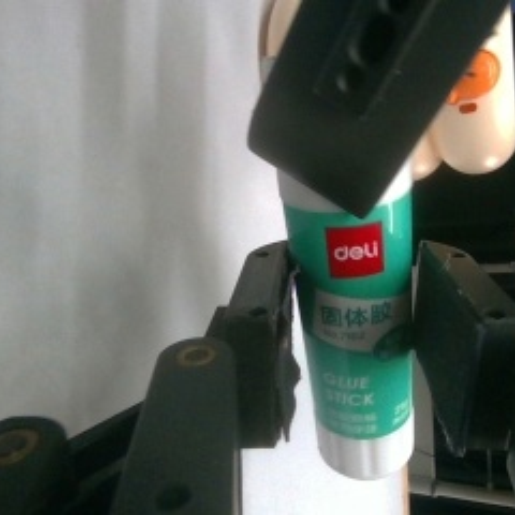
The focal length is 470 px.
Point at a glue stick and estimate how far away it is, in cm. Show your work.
Pixel: (350, 252)
Opposite edges: (304, 326), (409, 321)
Apparent size = √((409 - 304)² + (326 - 321)²) = 105 px
Physical size ≈ 2.0 cm
Depth = focal length · physical size / apparent size = 470 · 2.0 / 105 = 9.0 cm
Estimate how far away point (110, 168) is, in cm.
12.5
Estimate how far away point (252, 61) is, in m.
0.20
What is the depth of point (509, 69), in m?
0.17
